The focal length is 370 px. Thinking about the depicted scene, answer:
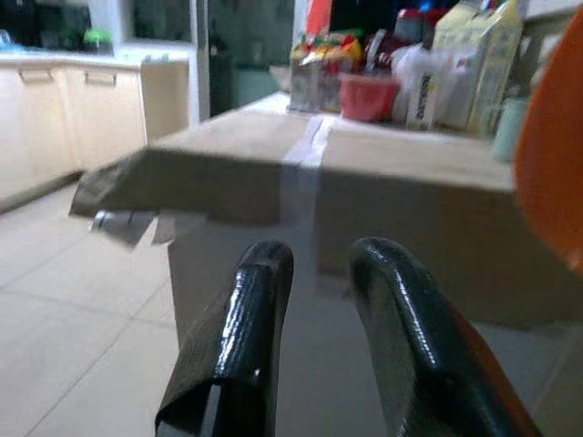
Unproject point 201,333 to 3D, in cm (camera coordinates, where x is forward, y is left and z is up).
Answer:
(6.5, 1.6, -2.0)

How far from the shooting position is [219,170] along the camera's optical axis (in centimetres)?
45.9

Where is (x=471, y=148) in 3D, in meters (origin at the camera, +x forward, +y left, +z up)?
(0.575, -0.276, 0.108)

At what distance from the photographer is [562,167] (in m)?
0.241

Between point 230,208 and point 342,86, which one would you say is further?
point 342,86

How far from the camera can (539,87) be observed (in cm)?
24.8

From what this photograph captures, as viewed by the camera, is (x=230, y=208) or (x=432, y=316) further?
(x=230, y=208)

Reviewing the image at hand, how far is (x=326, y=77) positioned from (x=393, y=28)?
0.243 m

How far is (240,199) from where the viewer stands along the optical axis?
18.47 inches

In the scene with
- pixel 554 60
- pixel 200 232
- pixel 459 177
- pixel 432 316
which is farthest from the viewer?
pixel 200 232

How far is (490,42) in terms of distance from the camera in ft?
2.121

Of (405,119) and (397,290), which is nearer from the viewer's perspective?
(397,290)

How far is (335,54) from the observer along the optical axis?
0.782 meters

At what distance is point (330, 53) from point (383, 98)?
0.566 feet

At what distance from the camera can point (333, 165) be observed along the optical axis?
0.439m

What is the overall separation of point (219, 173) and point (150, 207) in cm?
11.4

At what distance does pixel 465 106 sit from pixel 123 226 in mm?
627

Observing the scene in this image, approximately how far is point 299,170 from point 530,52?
1.985 ft

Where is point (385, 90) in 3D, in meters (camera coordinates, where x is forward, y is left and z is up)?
(0.708, -0.176, 0.243)

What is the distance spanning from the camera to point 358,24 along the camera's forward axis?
35.59 inches

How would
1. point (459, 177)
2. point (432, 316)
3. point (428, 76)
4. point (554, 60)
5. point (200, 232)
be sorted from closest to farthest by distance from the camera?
point (432, 316) < point (554, 60) < point (459, 177) < point (200, 232) < point (428, 76)

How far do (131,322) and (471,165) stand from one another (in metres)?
1.174

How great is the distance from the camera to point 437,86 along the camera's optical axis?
66.0cm
